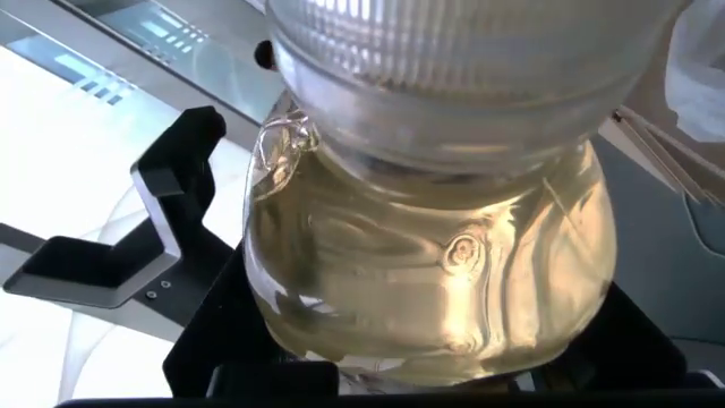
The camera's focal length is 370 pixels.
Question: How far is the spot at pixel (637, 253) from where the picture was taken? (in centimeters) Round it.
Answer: about 118 cm

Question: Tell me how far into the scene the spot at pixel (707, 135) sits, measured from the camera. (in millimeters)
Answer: about 466 mm

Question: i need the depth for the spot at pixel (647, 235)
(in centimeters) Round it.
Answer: about 119 cm

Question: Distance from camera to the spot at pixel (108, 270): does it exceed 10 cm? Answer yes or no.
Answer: yes

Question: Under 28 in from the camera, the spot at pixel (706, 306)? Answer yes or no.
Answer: no

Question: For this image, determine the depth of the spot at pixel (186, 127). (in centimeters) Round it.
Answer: about 25 cm

